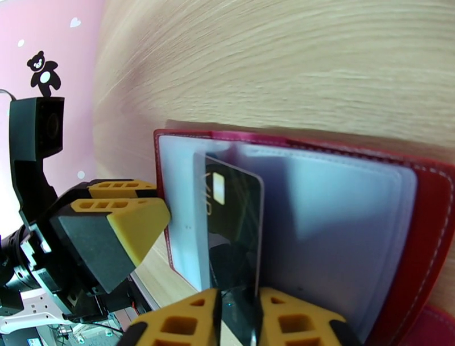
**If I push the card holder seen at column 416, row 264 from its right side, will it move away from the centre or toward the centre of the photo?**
toward the centre

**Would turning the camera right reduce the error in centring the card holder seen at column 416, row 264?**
yes

